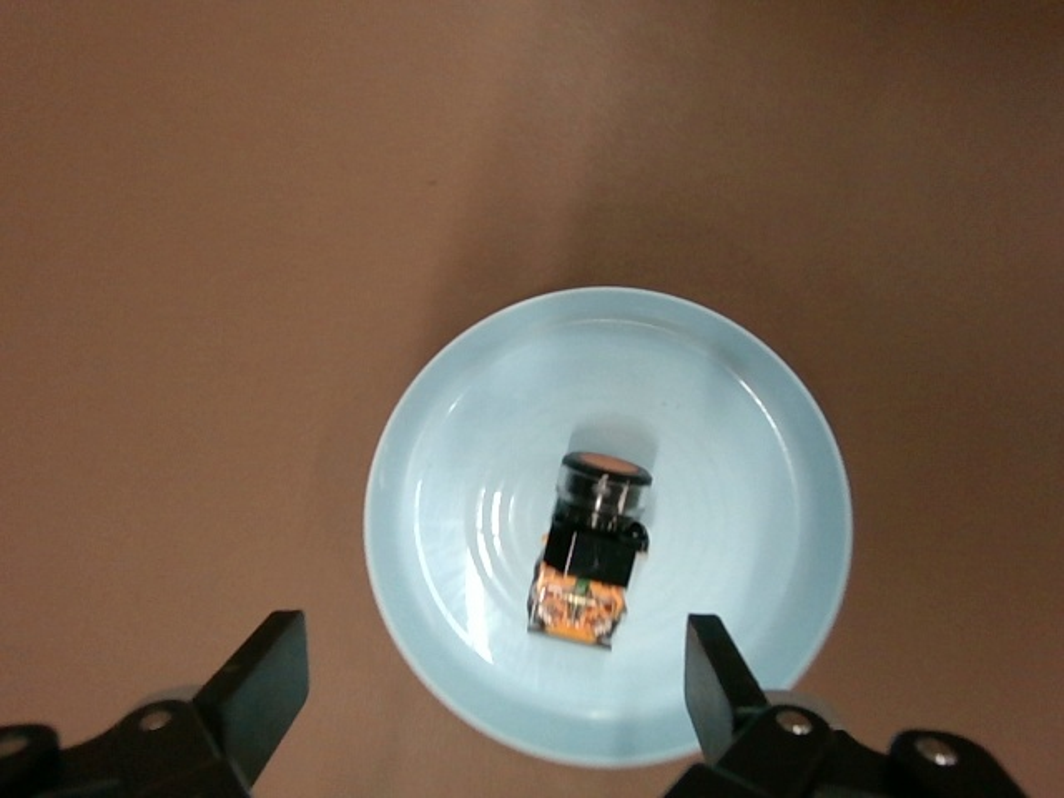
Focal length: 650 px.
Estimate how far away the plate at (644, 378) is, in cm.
25.1
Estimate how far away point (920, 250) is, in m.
0.254
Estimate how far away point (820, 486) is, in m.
0.248
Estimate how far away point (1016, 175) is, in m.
0.251
